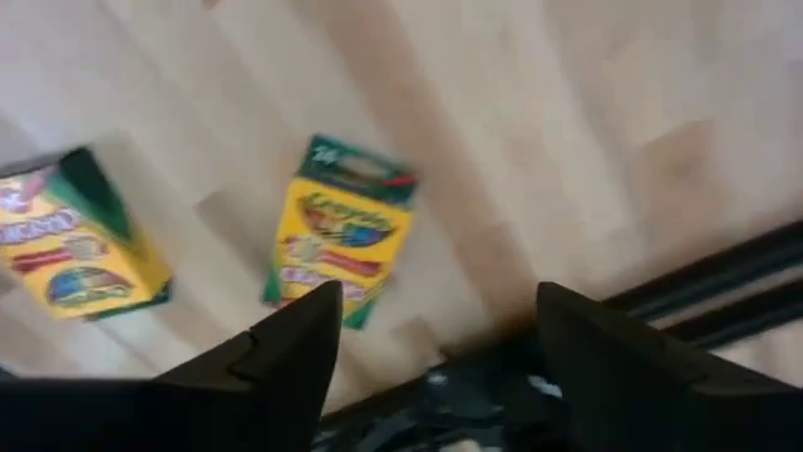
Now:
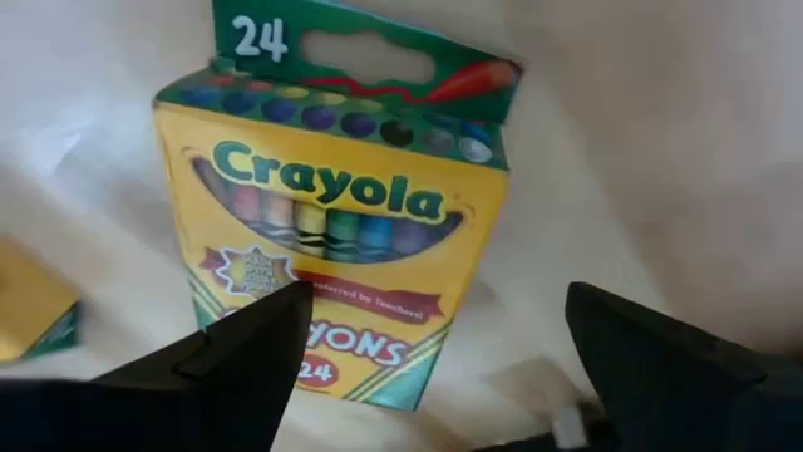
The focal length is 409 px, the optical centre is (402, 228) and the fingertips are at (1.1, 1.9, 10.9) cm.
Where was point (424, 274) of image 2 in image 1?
[376, 253]
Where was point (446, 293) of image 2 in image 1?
[384, 262]
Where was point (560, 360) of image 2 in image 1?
[429, 320]
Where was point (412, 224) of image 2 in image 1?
[376, 230]
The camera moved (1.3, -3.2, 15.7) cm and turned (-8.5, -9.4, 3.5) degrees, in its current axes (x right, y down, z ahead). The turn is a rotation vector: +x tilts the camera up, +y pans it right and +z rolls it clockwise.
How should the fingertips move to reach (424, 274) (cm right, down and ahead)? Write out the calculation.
Match in image 1: (376, 253)
Lens distortion: small
Corrected for the turn = (376, 253) rotated by (8.5, 9.4, -3.5) degrees = (443, 192)
Shift in y = 192 − 274 = -82 px
Pixels from centre = 192 − 228 = -36 px
Depth = (focal length × move down − pixels from centre × move ahead) ÷ shift = (409 × (-3.2) − (-36) × 15.7) ÷ (-82) = (-1308.8 − (-565.2)) ÷ (-82) = -743.6 ÷ (-82) = 9.1 cm
Right of the camera = (x − centre x) × depth ÷ focal length = (424 − 402) × 9.1 ÷ 409 = 0.5 cm
Down from the camera = (y − centre y) × depth ÷ focal length = (274 − 228) × 9.1 ÷ 409 = 1.0 cm
Offset = (right, down, depth) − fingertips = (0.5, 1.0, 9.1) − (1.1, 1.9, 10.9) = (-0.6, -0.9, -1.8) cm
Between the fingers? maybe
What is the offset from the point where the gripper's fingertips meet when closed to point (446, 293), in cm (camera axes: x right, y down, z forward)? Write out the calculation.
Match in image 1: (384, 262)
Lens distortion: small
Corrected for the turn = (384, 262) rotated by (8.5, 9.4, -3.5) degrees = (452, 200)
Shift in y = 200 − 293 = -93 px
Pixels from centre = 200 − 228 = -28 px
Depth = (focal length × move down − pixels from centre × move ahead) ÷ shift = (409 × (-3.2) − (-28) × 15.7) ÷ (-93) = (-1308.8 − (-439.6)) ÷ (-93) = -869.2 ÷ (-93) = 9.3 cm
Right of the camera = (x − centre x) × depth ÷ focal length = (446 − 402) × 9.3 ÷ 409 = 1.0 cm
Down from the camera = (y − centre y) × depth ÷ focal length = (293 − 228) × 9.3 ÷ 409 = 1.5 cm
Offset = (right, down, depth) − fingertips = (1.0, 1.5, 9.3) − (1.1, 1.9, 10.9) = (-0.1, -0.4, -1.6) cm
Between the fingers? yes
